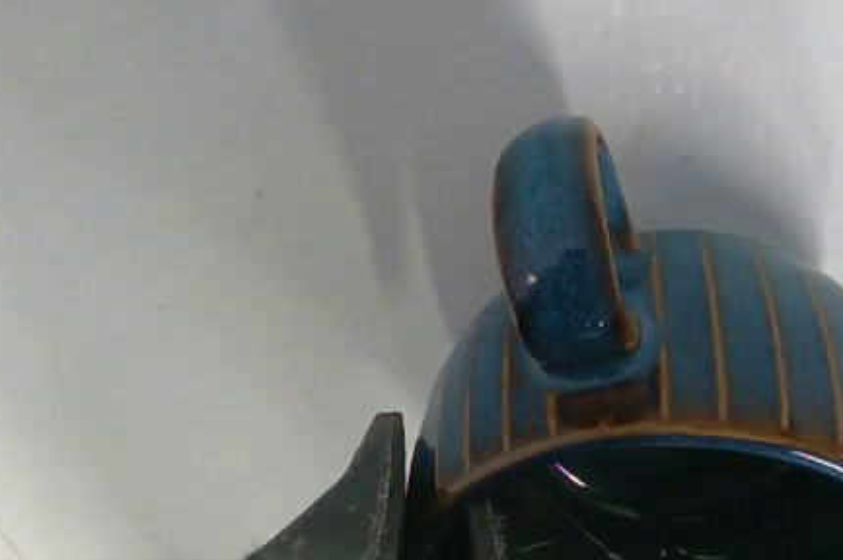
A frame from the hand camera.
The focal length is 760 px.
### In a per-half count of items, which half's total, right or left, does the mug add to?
right

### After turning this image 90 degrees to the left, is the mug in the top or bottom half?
top

